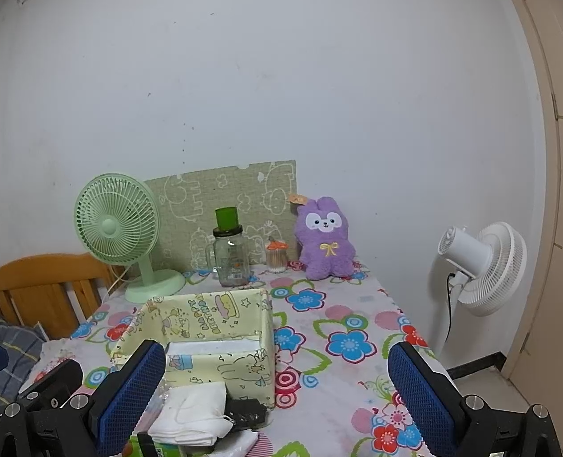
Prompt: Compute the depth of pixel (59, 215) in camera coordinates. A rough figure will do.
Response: Roughly 70 cm.

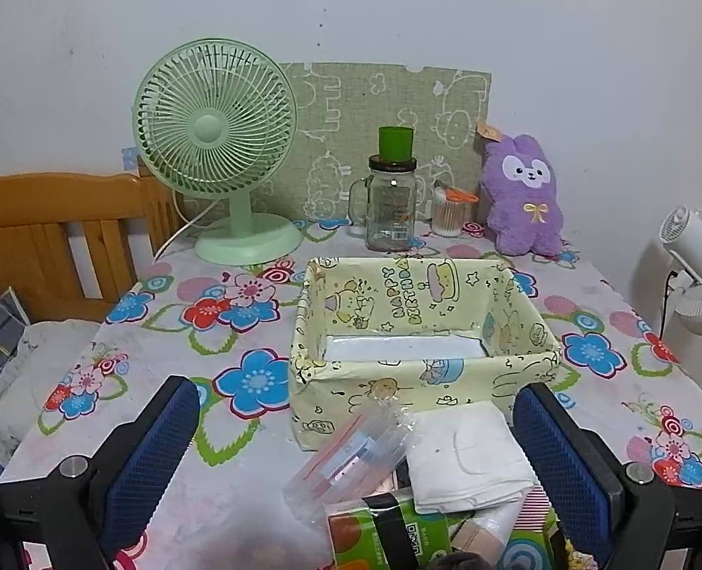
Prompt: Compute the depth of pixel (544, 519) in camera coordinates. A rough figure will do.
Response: Roughly 25 cm.

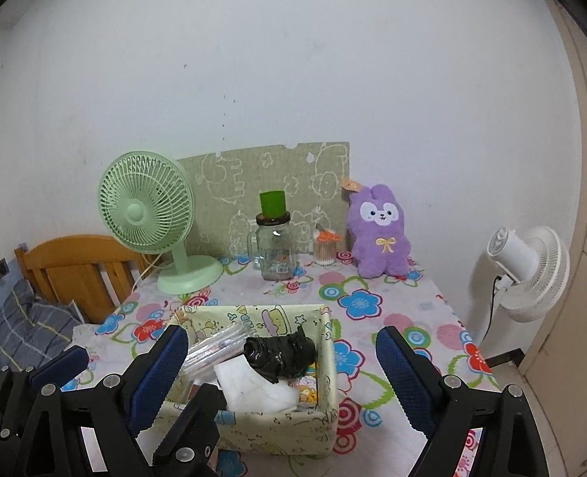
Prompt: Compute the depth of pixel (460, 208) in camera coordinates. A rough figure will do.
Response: Roughly 61 cm.

